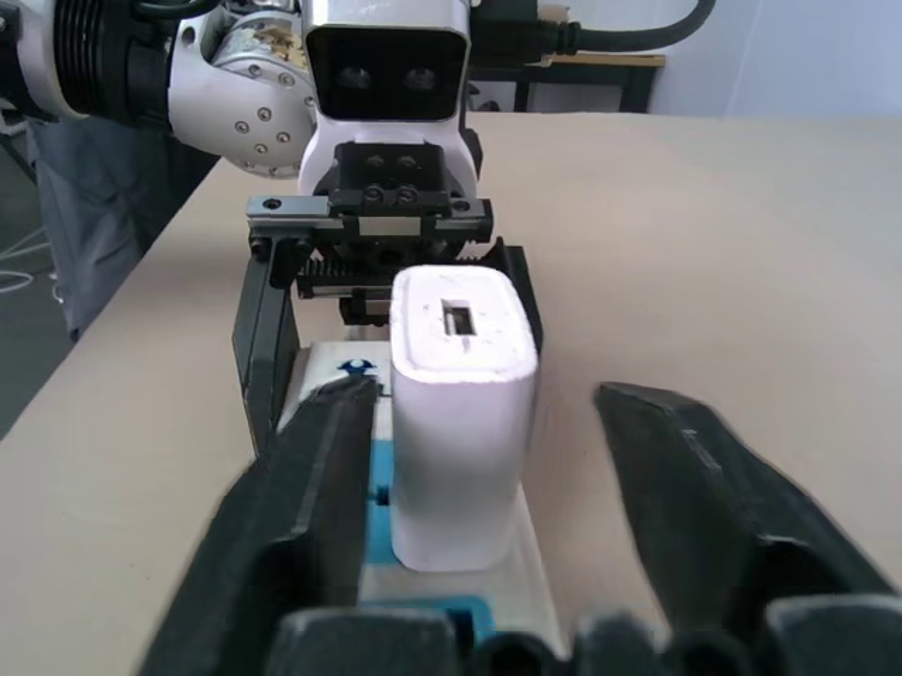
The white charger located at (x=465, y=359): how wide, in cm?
~2.4 cm
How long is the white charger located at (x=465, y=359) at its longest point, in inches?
~2.4 in
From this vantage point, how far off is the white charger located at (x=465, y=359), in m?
~0.091 m
